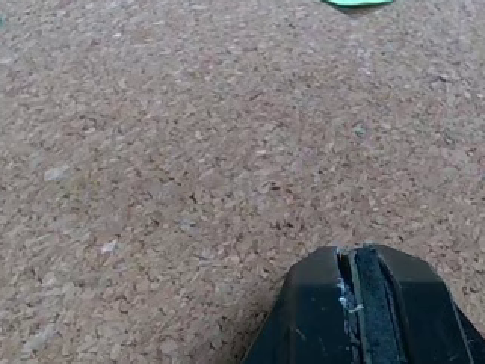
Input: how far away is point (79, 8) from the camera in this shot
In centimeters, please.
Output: 17.3 cm
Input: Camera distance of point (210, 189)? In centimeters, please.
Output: 12.4 cm
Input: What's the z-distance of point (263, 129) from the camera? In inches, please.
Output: 5.4 in
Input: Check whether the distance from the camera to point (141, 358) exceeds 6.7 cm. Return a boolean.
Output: true
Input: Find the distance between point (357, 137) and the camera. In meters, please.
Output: 0.135 m
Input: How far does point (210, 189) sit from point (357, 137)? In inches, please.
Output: 1.4 in
